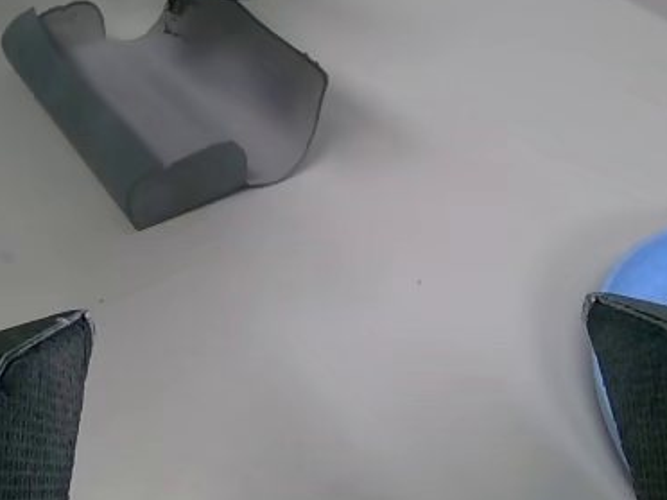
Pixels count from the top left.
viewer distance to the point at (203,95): 36.2 centimetres
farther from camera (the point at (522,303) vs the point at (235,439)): The point at (522,303)
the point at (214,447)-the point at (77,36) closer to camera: The point at (214,447)
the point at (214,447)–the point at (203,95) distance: 20.0 centimetres
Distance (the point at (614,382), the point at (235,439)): 15.2 centimetres
